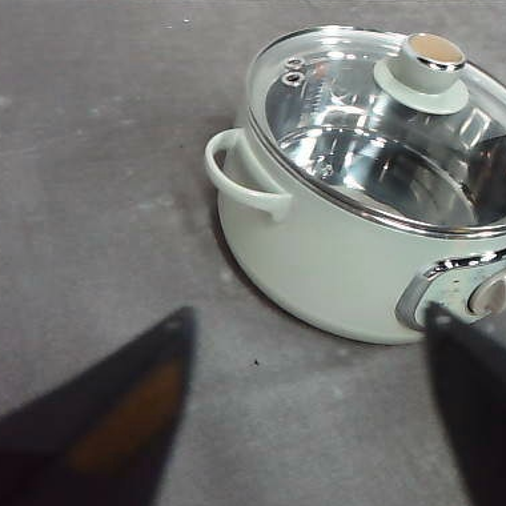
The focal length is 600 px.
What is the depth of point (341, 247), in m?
0.38
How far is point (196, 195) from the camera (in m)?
0.53
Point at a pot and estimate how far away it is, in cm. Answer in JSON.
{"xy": [386, 195], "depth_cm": 53.9}
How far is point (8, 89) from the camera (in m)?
0.57
